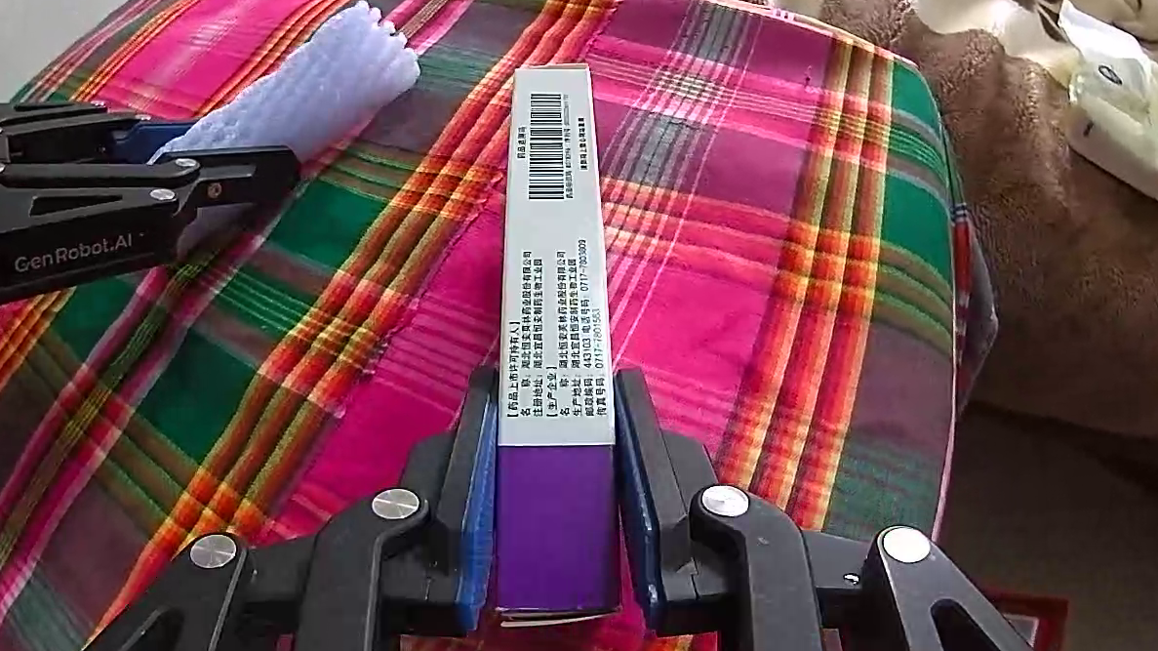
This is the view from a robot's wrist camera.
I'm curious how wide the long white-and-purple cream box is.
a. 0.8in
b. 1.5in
a.

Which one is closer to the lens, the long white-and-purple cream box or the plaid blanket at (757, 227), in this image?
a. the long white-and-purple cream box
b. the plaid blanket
a.

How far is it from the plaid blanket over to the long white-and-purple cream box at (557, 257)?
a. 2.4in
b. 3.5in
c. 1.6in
b.

